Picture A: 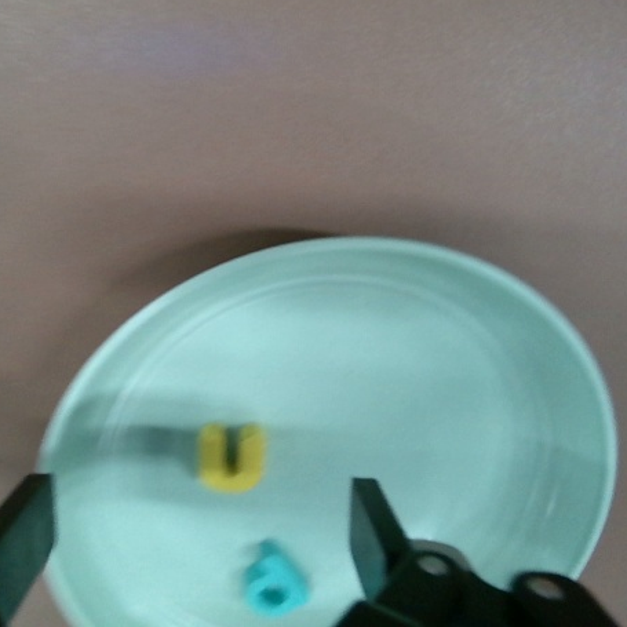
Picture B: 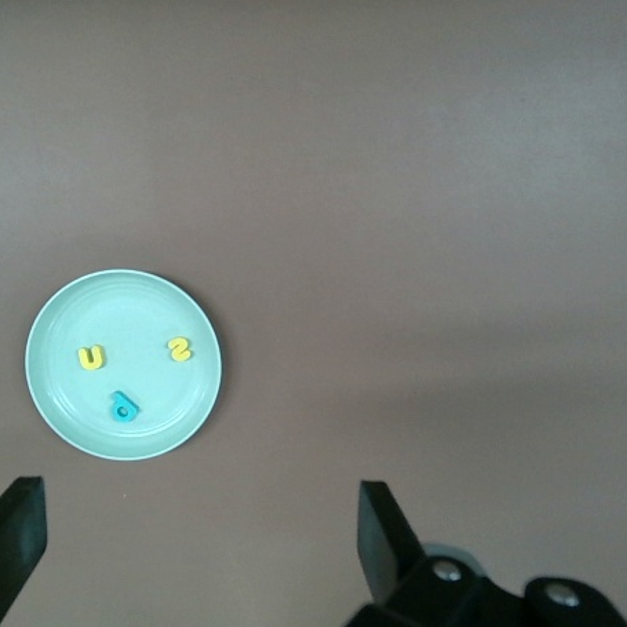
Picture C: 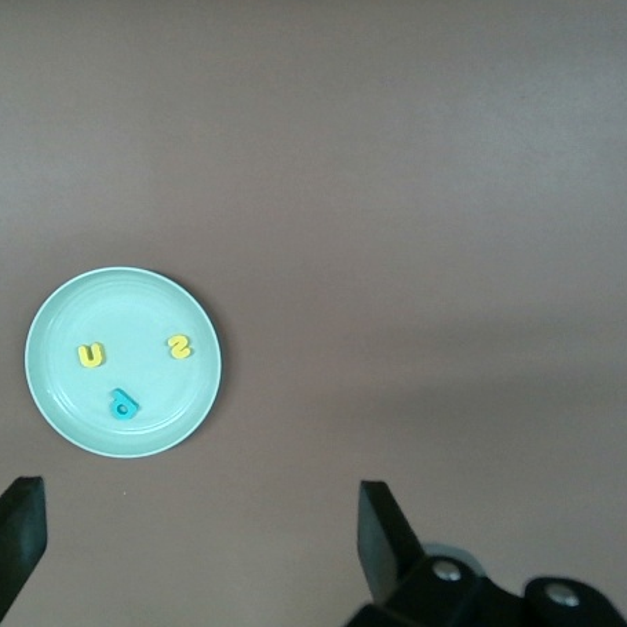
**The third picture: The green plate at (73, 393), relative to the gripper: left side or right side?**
left

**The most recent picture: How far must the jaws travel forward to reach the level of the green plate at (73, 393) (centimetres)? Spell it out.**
thirty-nine centimetres

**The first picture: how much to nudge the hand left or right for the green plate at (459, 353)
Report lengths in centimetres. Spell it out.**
nine centimetres to the right

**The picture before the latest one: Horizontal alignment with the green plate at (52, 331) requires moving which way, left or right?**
left

